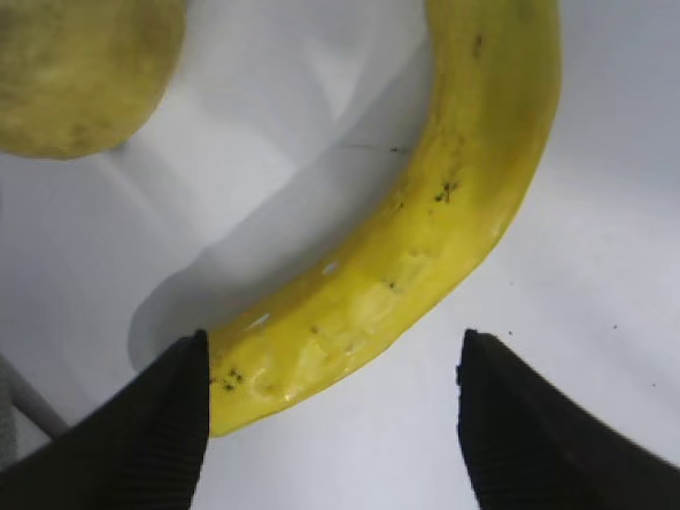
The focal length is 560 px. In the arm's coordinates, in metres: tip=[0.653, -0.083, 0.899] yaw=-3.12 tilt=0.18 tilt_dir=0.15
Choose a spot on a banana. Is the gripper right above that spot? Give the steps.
Banana: pixel (426, 230)
Where the gripper would land: (357, 274)
Offset right in the image ≈ 0.019 m
Offset up in the image ≈ 0.016 m
Image right, in the arm's axes = (cos(yaw), sin(yaw)) = (cos(-3.12), sin(-3.12)) = (-1.000, -0.022)
Image up, in the arm's axes = (-sin(yaw), cos(yaw)) = (0.022, -1.000)
Move = offset right * image right + offset up * image up = 0.019 * (-1.000, -0.022) + 0.016 * (0.022, -1.000) = (-0.019, -0.016) m
Target = tip + move = (0.653, -0.083) + (-0.019, -0.016) = (0.634, -0.099) m
Distance to move = sqrt((-0.019)^2 + (-0.016)^2) = 0.025 m
Lined up (within 0.02 m)? 0.025 >= 0.02, so no
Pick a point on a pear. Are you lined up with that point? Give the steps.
Pear: pixel (71, 69)
Where the gripper would land: (357, 274)
Offset right in the image ≈ -0.066 m
Offset up in the image ≈ 0.056 m
Image right, in the arm's axes = (cos(yaw), sin(yaw)) = (cos(-3.12), sin(-3.12)) = (-1.000, -0.022)
Image up, in the arm's axes = (-sin(yaw), cos(yaw)) = (0.022, -1.000)
Move = offset right * image right + offset up * image up = -0.066 * (-1.000, -0.022) + 0.056 * (0.022, -1.000) = (0.067, -0.055) m
Target = tip + move = (0.653, -0.083) + (0.067, -0.055) = (0.720, -0.138) m
Distance to move = sqrt(0.067^2 + (-0.055)^2) = 0.087 m
Lined up (within 0.02 m)? 0.087 >= 0.02, so no
